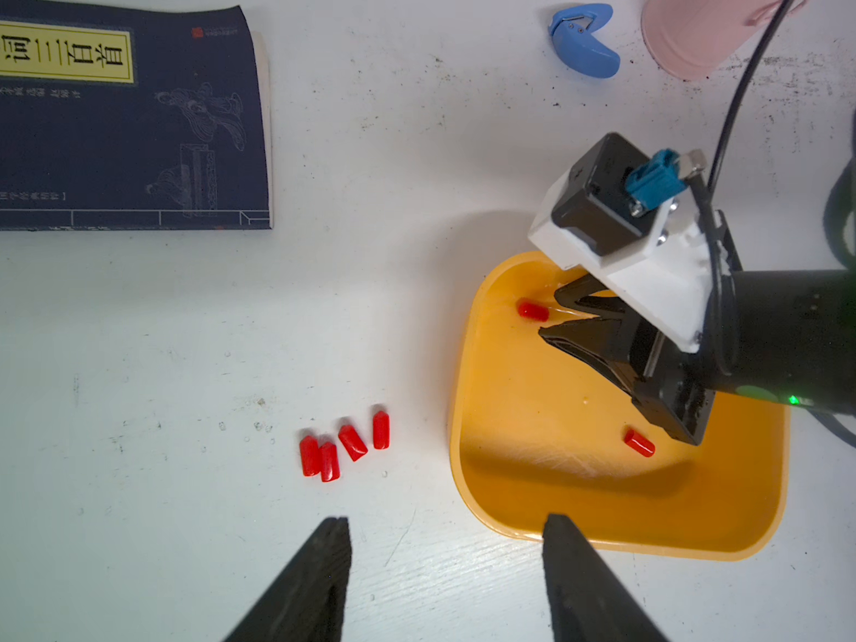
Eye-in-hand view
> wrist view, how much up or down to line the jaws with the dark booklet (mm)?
Nudge it 95 mm up.
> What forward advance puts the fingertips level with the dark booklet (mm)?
204 mm in the pointing direction.
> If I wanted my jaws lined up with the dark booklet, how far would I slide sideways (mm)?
Estimate: 224 mm to the left.
